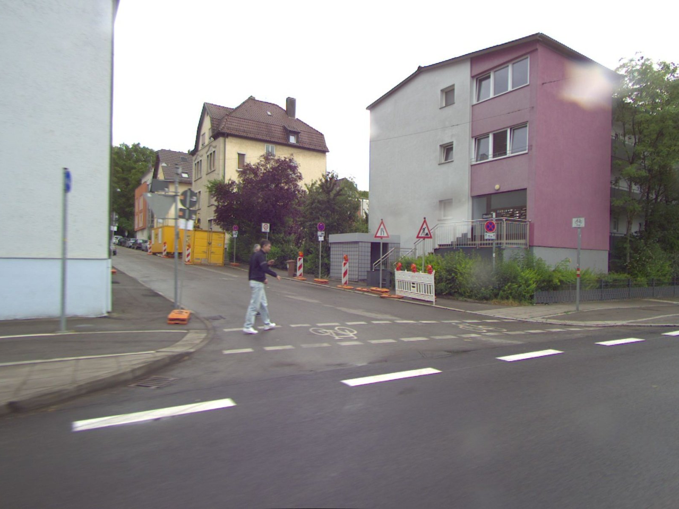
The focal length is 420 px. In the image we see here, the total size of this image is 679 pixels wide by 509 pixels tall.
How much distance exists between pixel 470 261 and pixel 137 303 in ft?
38.0

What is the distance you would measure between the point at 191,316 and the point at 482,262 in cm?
1104

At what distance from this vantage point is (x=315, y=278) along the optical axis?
2122cm

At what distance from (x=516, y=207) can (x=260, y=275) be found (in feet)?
43.7

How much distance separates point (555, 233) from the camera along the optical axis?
18.4 meters

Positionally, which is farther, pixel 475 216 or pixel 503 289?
pixel 475 216

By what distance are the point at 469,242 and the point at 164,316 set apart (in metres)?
12.6

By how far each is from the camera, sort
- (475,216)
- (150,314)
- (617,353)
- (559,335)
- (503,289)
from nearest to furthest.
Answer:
1. (617,353)
2. (559,335)
3. (150,314)
4. (503,289)
5. (475,216)

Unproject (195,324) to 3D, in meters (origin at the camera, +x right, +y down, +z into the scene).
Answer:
(-3.18, 1.49, 9.08)

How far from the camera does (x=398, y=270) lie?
52.9 ft

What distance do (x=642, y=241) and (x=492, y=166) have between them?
33.5 feet

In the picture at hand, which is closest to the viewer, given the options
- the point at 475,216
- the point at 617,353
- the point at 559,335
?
the point at 617,353

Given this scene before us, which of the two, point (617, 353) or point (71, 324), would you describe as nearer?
point (617, 353)

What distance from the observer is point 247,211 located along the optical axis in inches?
1238

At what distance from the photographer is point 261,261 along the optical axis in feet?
29.3

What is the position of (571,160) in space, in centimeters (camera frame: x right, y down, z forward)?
(1021, -400, 1908)

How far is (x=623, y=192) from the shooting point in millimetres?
24642

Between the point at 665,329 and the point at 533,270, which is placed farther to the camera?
the point at 533,270

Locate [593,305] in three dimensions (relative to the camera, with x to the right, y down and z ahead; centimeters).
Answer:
(837, 162, 1431)

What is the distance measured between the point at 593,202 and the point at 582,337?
45.8ft

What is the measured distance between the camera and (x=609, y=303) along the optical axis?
14998 mm

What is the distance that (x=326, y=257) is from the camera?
23.9 m

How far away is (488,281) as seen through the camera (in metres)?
15.6
